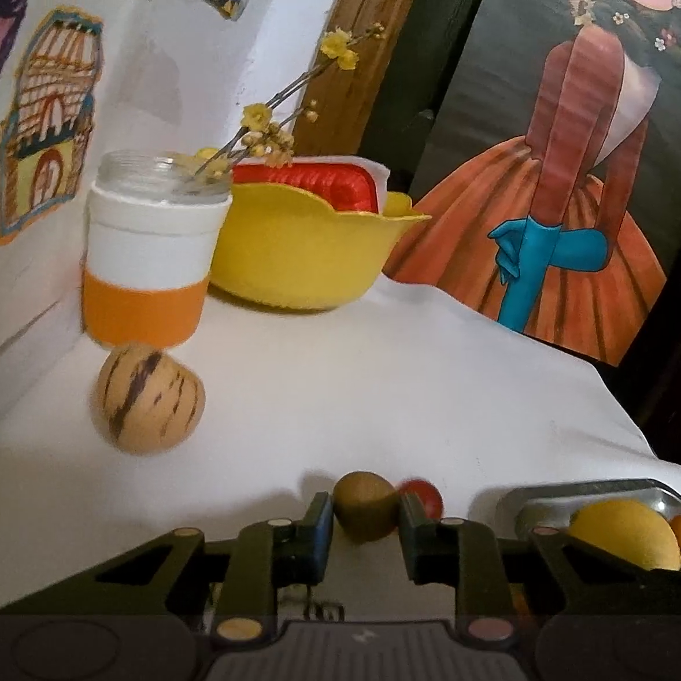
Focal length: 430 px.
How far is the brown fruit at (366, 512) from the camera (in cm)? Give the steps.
Actual span ≈ 2.7 cm
Edges: (364, 471), (368, 541)
Apparent span = √((368 - 364)² + (541 - 471)²) = 70 px
Depth = focal length × actual span / apparent span = 430 × 2.7 / 70 = 16.6 cm
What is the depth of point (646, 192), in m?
0.630
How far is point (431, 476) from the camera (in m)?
0.225
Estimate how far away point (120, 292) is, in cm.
19.6
